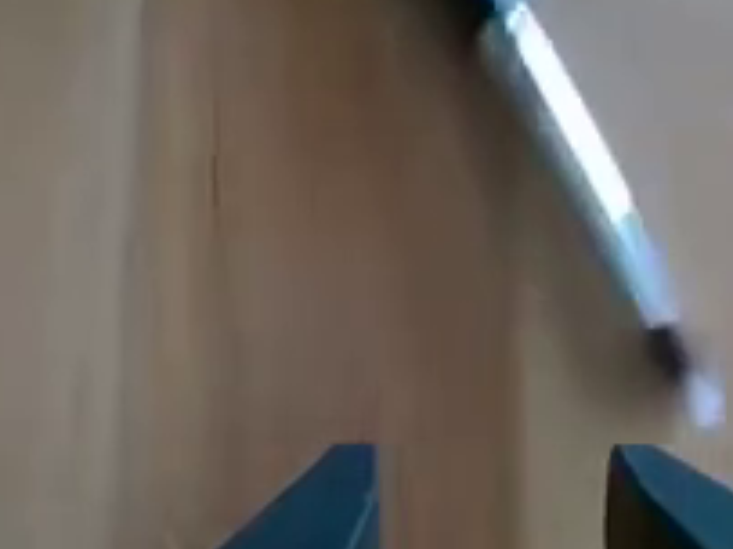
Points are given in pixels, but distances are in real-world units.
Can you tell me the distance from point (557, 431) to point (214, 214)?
0.044 m

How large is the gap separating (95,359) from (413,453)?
0.035 m

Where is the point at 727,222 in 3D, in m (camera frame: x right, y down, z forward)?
(0.042, -0.006, 0.135)

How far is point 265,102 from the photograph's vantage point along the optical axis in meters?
0.133

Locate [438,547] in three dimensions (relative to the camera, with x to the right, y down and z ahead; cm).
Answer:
(0.8, 2.8, 12.1)

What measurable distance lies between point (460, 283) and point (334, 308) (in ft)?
0.047

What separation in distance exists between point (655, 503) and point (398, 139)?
0.189 ft

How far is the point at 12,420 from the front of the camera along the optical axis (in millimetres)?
120

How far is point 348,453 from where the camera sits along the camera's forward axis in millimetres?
103

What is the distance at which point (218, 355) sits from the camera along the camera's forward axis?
0.124m

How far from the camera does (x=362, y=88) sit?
135 mm

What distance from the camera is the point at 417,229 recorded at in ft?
0.429

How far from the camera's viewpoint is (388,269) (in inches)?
5.07

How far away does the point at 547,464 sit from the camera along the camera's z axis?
0.124 m

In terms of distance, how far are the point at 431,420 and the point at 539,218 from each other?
0.027 m

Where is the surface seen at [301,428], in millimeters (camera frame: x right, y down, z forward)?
(-7, 16, 123)

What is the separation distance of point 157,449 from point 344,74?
47mm

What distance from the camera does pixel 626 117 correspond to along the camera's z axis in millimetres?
137
